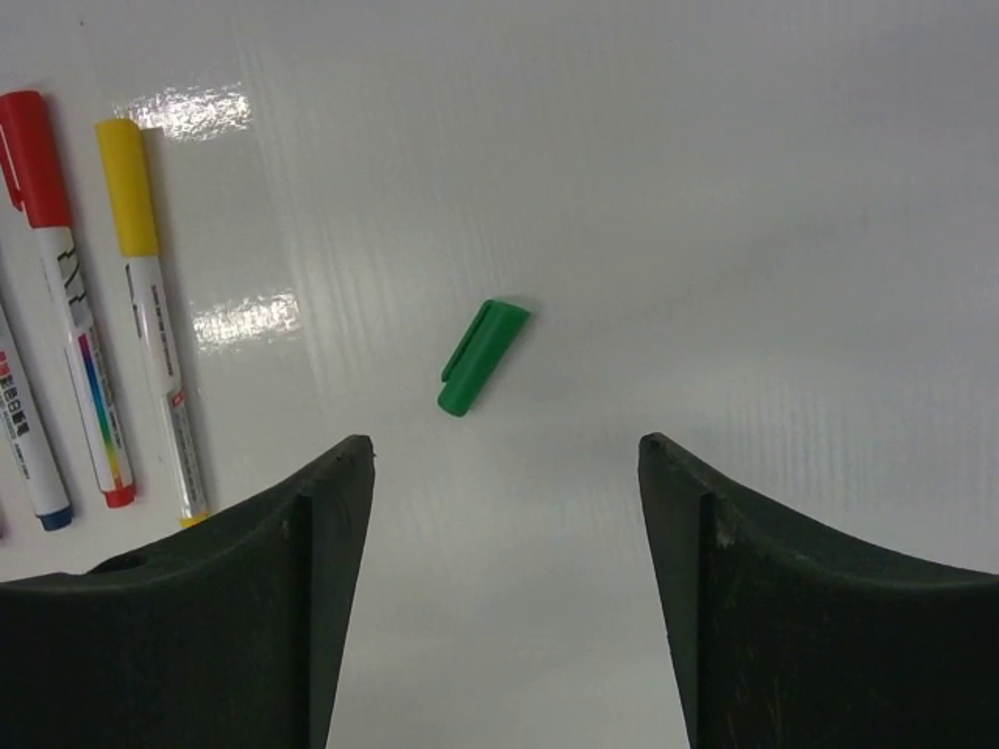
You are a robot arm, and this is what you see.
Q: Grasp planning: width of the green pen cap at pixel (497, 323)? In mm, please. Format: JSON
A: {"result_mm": 14}
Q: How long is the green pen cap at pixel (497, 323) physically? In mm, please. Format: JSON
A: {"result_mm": 40}
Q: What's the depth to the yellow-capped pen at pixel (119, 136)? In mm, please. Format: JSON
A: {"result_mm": 190}
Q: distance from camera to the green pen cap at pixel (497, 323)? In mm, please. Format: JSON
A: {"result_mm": 192}
